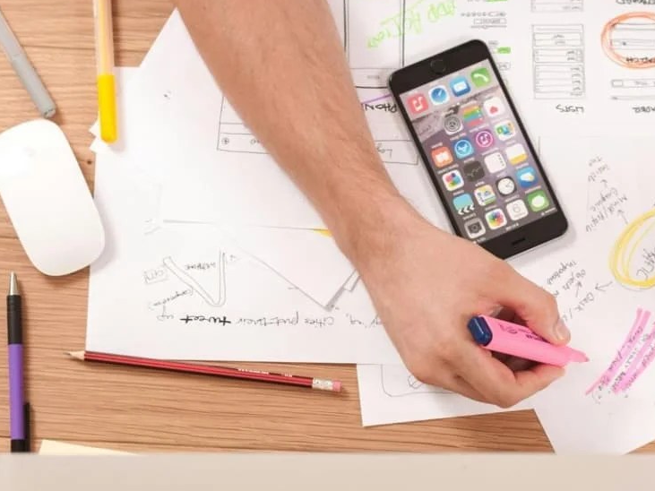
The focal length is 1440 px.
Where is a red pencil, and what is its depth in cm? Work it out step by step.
Location: (213, 370)
Endpoints: (70, 352), (339, 386)
Size in the image = √((339 - 70)² + (386 - 352)²) = 271 px
Actual size ≈ 19.4 cm
Depth = focal length × actual size / size in the image = 1440 × 19.4 / 271 = 103.1 cm
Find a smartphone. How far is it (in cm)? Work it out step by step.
Location: (477, 151)
Endpoints: (429, 58), (530, 247)
Size in the image = √((530 - 429)² + (247 - 58)²) = 214 px
Actual size ≈ 15.9 cm
Depth = focal length × actual size / size in the image = 1440 × 15.9 / 214 = 107.0 cm
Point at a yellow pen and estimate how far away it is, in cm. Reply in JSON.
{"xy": [104, 50], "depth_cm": 108.3}
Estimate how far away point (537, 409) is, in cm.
103.4
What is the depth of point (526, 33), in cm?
109.2
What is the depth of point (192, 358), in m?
1.042
